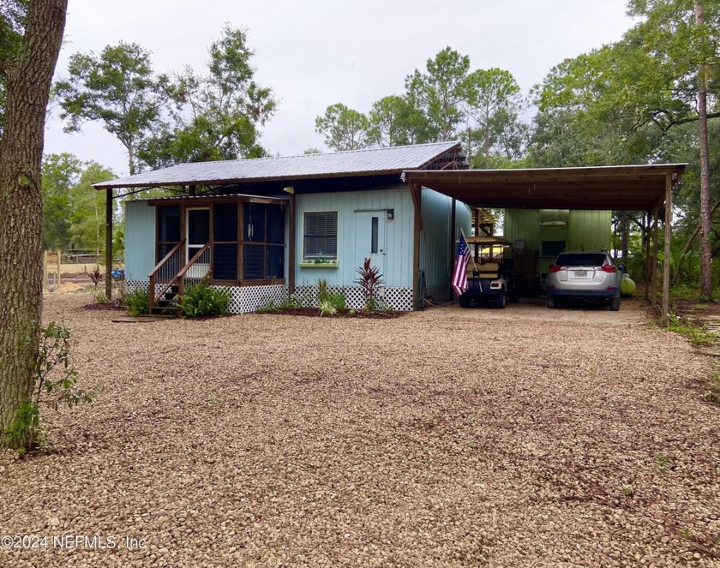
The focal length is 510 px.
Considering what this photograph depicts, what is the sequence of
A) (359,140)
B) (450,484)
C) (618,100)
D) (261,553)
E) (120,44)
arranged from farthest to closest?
(359,140)
(120,44)
(618,100)
(450,484)
(261,553)

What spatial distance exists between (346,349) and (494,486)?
4.39m

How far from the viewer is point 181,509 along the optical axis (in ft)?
8.22

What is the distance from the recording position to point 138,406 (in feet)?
14.0

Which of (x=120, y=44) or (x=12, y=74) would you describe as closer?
(x=12, y=74)

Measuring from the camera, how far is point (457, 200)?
1586 centimetres

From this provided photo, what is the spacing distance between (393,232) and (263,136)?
1864 cm

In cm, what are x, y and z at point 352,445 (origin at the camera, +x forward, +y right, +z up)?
(337, -5, -108)

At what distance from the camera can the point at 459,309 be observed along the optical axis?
12.3 meters

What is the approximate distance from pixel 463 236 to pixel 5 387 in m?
9.83

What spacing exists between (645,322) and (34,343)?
32.8 ft

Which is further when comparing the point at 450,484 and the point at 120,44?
the point at 120,44

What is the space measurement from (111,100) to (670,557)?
104 feet

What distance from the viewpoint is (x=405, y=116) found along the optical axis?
3516cm

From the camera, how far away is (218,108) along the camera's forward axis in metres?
28.4

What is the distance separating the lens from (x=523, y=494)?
2.69 m

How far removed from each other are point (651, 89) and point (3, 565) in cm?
1659

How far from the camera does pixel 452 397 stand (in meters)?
4.51

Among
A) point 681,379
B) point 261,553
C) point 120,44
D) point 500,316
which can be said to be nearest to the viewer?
point 261,553

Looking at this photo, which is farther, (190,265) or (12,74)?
(190,265)

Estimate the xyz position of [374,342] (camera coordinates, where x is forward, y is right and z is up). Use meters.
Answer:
(7.66, 0.21, -0.88)

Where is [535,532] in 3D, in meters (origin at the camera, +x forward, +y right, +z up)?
(2.32, 0.80, -1.14)

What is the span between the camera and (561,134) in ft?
82.3
